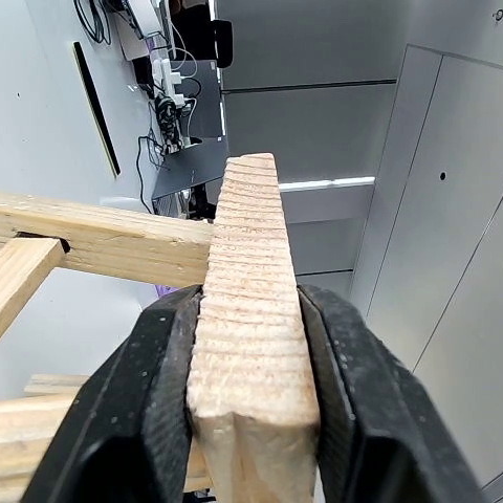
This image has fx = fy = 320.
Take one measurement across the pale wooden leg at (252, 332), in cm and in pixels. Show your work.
Actual span ≈ 2.6 cm
Edge pixels: (195, 342), (302, 324)
Span in the image = sqrt((302 - 195)^2 + (342 - 324)^2) = 109 px
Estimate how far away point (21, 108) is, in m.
0.348
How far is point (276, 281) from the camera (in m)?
0.092
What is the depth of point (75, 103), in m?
0.485
